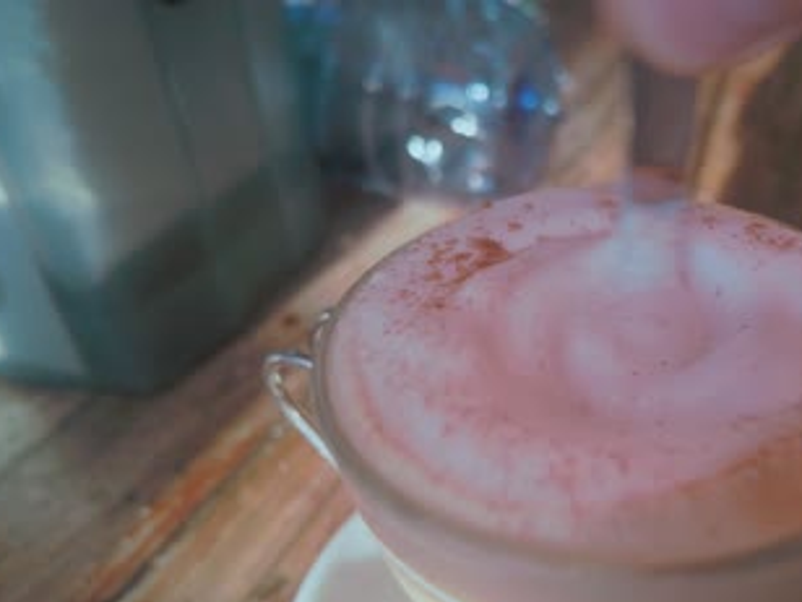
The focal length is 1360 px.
Query: What distance is the metal spoon from the camera at?
A: 17cm
B: 26cm
Result: B
Query: What distance is pixel x=589, y=400 from the camera at?
A: 25cm
B: 43cm
C: 71cm
Result: A
Query: What distance is pixel x=152, y=478 from the camera at?
A: 37cm
B: 18cm
C: 77cm
Result: A
Query: What distance is pixel x=27, y=45 from the camera at?
A: 49cm
B: 22cm
C: 33cm
D: 72cm
Result: C
Query: What distance is pixel x=584, y=280 from the camera at?
A: 17cm
B: 28cm
Result: B
Query: Measure pixel x=589, y=400 to the metal spoon at x=660, y=134, straight line.
A: 3cm
B: 5cm
Result: B
Query: Tell me the distance between pixel x=584, y=280 and pixel x=152, y=478.
A: 3cm
B: 9cm
C: 5cm
D: 16cm
Result: D
